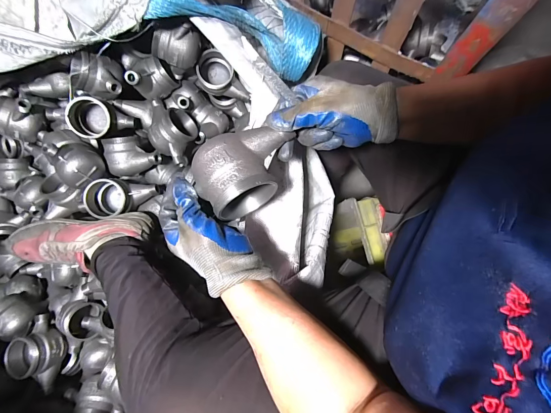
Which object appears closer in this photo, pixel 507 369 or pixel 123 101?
pixel 507 369

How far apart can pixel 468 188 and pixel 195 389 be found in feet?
0.986

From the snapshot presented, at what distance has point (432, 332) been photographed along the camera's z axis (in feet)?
0.649

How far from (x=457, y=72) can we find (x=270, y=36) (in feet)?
1.130

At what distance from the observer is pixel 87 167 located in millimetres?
564

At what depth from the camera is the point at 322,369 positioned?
26.3 centimetres

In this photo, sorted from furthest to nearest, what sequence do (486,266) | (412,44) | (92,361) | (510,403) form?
(412,44), (92,361), (486,266), (510,403)

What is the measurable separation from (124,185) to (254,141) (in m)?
0.379

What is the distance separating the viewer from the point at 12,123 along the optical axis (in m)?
0.591

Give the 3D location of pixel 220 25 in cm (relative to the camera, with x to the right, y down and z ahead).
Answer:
(-9.2, -30.5, 49.3)

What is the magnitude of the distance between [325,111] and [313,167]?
22.1 centimetres

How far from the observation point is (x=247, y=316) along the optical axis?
29.0 centimetres

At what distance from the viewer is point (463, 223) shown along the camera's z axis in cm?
22.4

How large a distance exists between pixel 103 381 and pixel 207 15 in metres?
0.672

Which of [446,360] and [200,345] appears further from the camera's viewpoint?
[200,345]

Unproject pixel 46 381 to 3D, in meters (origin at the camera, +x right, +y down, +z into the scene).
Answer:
(-0.457, 0.350, 0.586)

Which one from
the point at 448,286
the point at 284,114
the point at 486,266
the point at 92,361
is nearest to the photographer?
the point at 486,266

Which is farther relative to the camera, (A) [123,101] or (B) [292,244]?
(A) [123,101]

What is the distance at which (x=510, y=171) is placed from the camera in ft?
0.710

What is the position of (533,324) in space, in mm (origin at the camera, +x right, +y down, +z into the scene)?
(125, 57, 143)

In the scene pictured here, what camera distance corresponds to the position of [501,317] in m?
0.161

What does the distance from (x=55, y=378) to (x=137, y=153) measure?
487mm

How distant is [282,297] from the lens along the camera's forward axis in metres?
0.302
